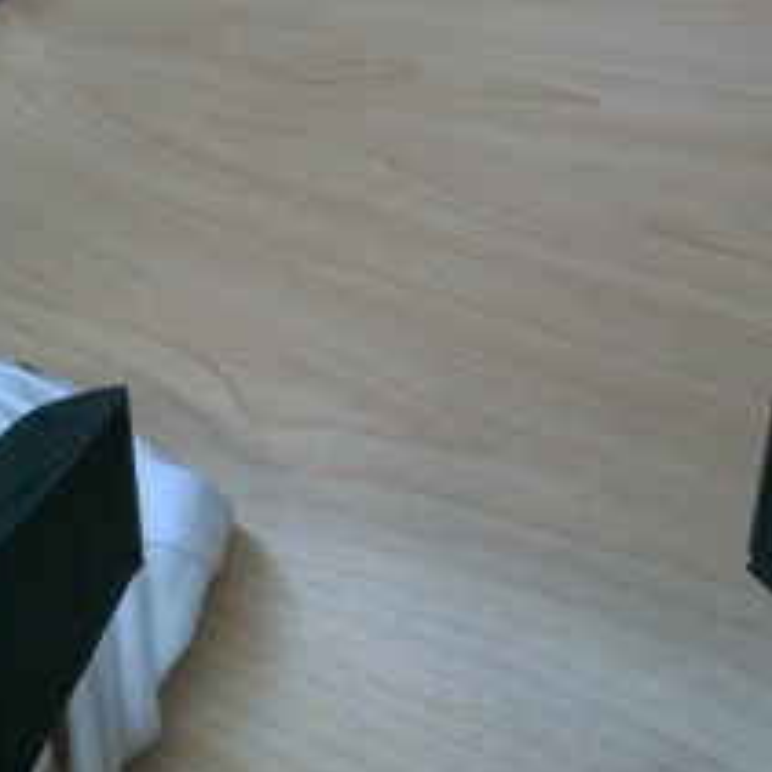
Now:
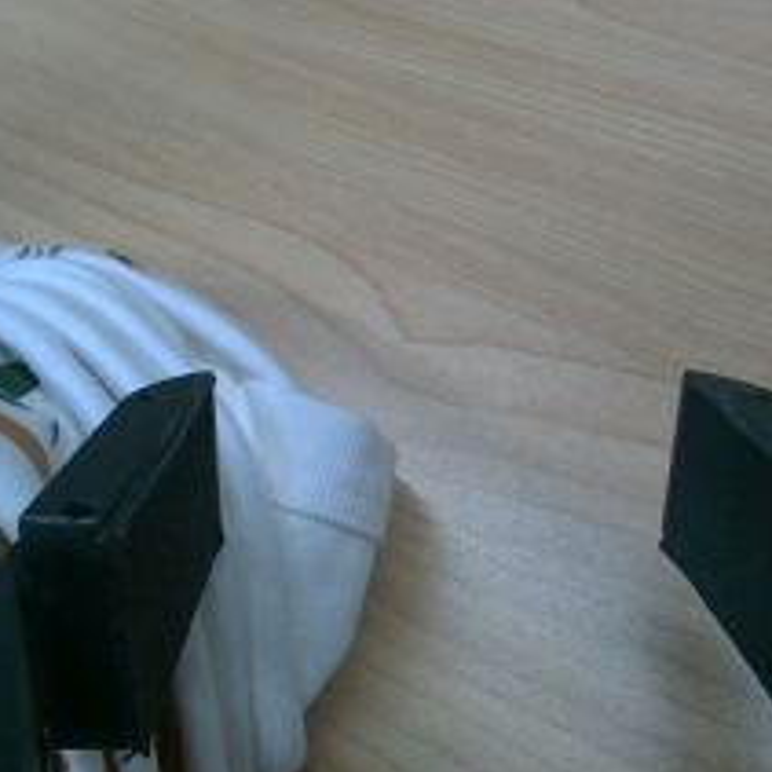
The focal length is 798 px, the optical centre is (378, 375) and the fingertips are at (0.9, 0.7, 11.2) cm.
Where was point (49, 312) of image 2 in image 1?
out of view
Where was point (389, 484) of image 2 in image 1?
[226, 525]
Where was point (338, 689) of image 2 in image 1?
[180, 679]
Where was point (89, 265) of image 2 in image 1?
[2, 373]
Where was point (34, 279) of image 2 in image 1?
out of view
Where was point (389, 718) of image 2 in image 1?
[233, 703]
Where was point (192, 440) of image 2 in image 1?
[89, 462]
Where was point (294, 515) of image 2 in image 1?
[150, 547]
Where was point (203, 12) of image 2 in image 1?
[98, 166]
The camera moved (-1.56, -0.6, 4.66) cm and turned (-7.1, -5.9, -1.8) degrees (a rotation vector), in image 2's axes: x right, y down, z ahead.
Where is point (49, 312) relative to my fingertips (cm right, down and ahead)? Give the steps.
Same point in image 1: out of view, so can't triangulate
Depth by eye ≈ 10.7 cm
Right of the camera = (x - centre x) · depth / focal length = (49 - 378) · 10.7 / 798 = -4.4 cm
Down from the camera = (y - centre y) · depth / focal length = (312 - 375) · 10.7 / 798 = -0.8 cm
Offset = (right, down, depth) - fingertips = (-4.4, -0.8, 10.7) - (0.9, 0.7, 11.2) = (-5.3, -1.5, -0.5) cm
Would closing now pinch that exact spot? no
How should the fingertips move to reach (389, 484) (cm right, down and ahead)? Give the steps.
Same point in image 1: (226, 525)
Lens distortion: small
Corrected for the turn = (226, 525) rotated by (7.1, 5.9, 1.8) degrees = (309, 420)
Shift in x = 309 - 389 = -80 px
Pixels from centre = 309 - 378 = -69 px
Depth = (focal length · move right - pixels from centre · move ahead) / shift = (798 · (-1.56) - (-69) · 4.66) / (-80) = (-1244.88 - (-321.54)) / (-80) = -923.34 / (-80) = 11.5 cm
Right of the camera = (x - centre x) · depth / focal length = (389 - 378) · 11.5 / 798 = 0.2 cm
Down from the camera = (y - centre y) · depth / focal length = (484 - 375) · 11.5 / 798 = 1.6 cm
Offset = (right, down, depth) - fingertips = (0.2, 1.6, 11.5) - (0.9, 0.7, 11.2) = (-0.7, 0.9, 0.3) cm
Would closing now pinch that exact spot? yes
